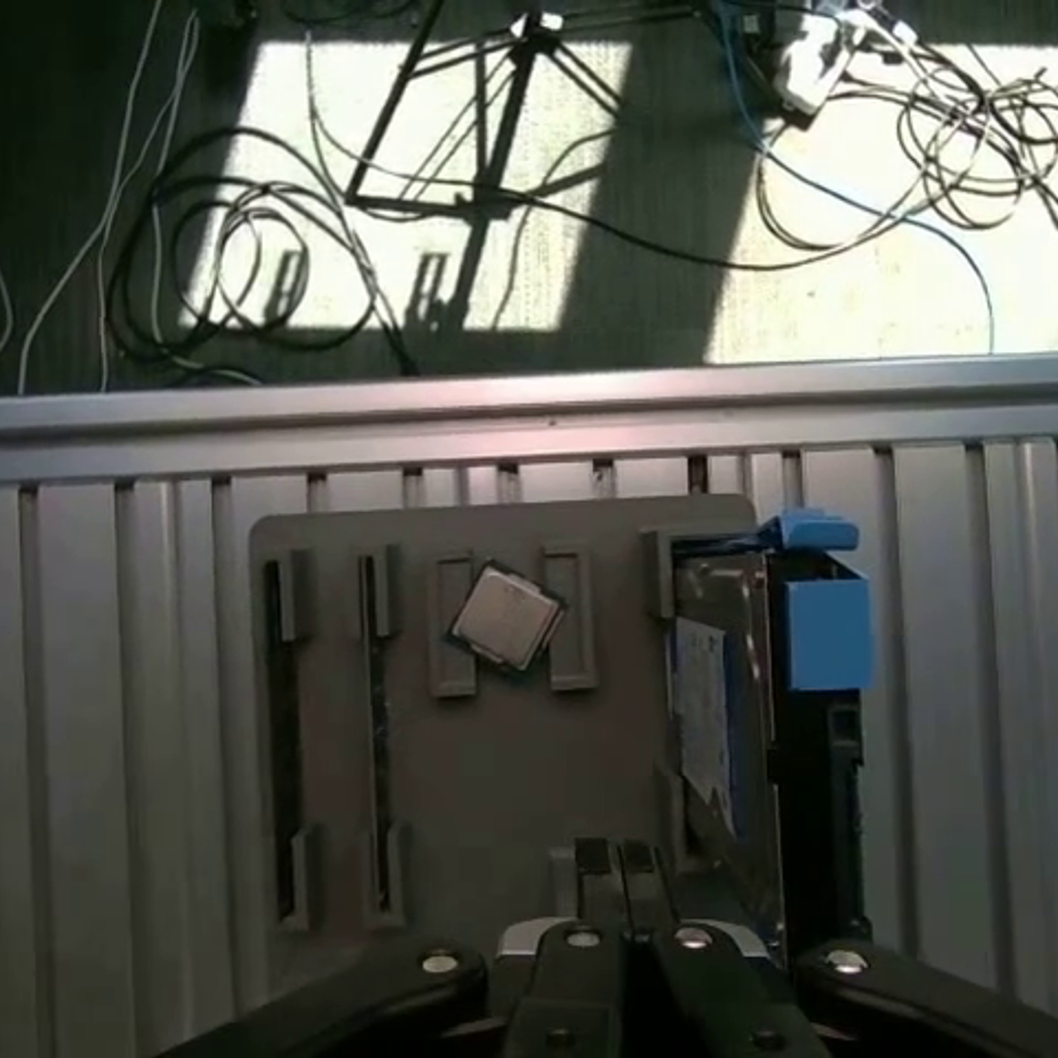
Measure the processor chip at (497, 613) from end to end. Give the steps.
Actual size ≈ 3.5 cm
Opposite edges: (468, 598), (546, 640)
Size in the image = sqrt((546 - 468)^2 + (640 - 598)^2) = 89 px
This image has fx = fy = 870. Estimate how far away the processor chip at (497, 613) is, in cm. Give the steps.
Distance from the camera = focal length * actual size / size in the image = 870 * 3.5 / 89 = 34.2 cm
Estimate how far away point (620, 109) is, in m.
1.212
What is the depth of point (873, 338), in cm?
121.8
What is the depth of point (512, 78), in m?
1.210
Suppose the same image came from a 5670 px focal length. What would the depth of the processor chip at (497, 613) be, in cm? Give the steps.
Distance from the camera = focal length * actual size / size in the image = 5670 * 3.5 / 89 = 223.0 cm
